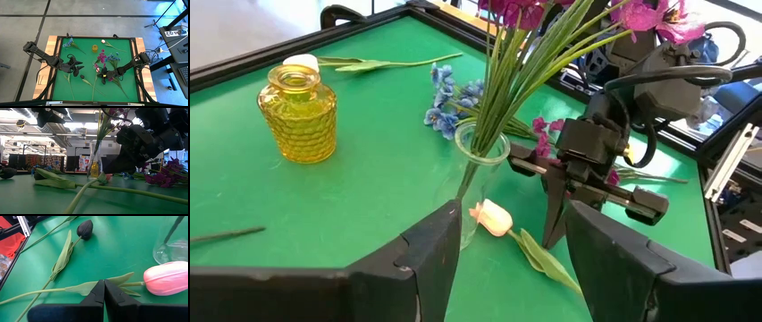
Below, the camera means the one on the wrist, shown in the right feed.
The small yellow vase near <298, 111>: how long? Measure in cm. It's about 11.2 centimeters long.
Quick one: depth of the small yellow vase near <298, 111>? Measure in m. Somewhere near 0.296 meters.
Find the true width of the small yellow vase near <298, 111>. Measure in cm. About 7.5 centimeters.
